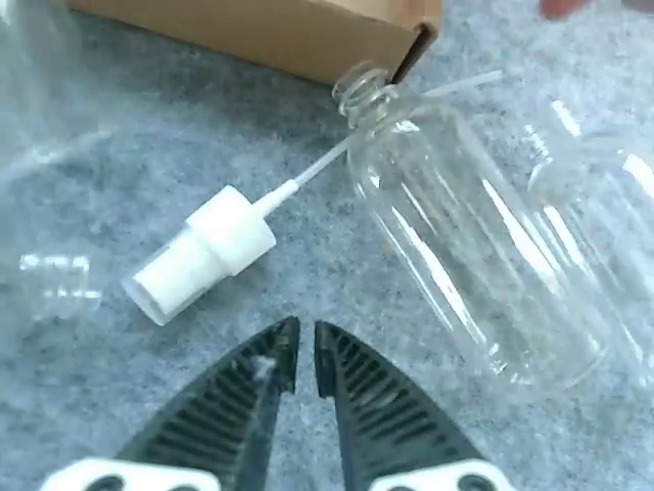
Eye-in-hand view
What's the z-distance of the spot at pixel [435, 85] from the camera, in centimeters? 17.5 cm
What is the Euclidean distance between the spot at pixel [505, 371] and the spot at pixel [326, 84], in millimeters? 116 mm
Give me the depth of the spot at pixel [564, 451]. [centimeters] 15.4 cm
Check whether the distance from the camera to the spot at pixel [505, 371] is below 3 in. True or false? false
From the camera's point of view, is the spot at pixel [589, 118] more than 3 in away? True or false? true
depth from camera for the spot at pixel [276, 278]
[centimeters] 14.3 cm
